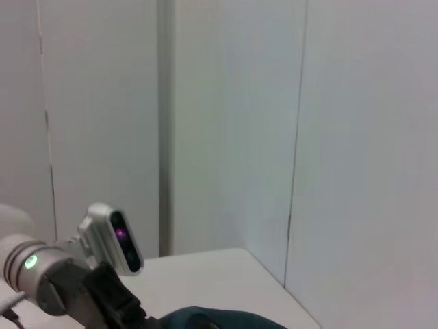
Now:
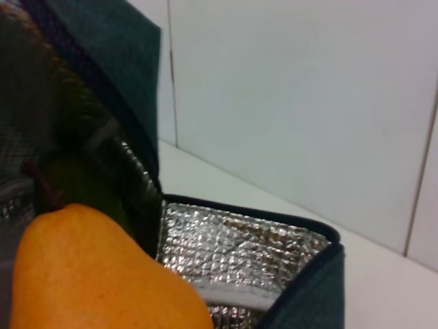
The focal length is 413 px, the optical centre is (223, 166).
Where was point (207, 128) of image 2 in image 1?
[312, 285]
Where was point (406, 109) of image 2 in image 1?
out of view
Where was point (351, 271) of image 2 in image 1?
out of view
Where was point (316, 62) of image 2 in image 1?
[403, 282]
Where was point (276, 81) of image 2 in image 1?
[371, 279]
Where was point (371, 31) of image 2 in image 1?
out of view
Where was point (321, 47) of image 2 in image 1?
[408, 274]
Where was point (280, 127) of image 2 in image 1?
[371, 315]
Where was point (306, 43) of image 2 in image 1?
[397, 265]
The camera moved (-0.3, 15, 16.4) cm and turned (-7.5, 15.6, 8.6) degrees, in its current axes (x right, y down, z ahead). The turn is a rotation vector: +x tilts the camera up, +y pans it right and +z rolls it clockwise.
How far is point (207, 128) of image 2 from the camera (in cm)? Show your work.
Same point in image 1: (312, 285)
Lens distortion: small
With the camera's turn undone = (312, 285) rotated by (7.5, -15.6, -8.6) degrees = (210, 220)
Shift in y = 220 - 128 = 92 px
Pixels from centre = 220 - 166 = 54 px
Depth = (focal length * move down - pixels from centre * move ahead) / shift = (413 * 15 - 54 * 16.4) / 92 = (6195 - 885.6) / 92 = 5309.4 / 92 = 57.7 cm
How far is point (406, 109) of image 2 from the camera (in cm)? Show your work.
Same point in image 1: out of view, so can't triangulate
Estimated depth ~ 34.3 cm
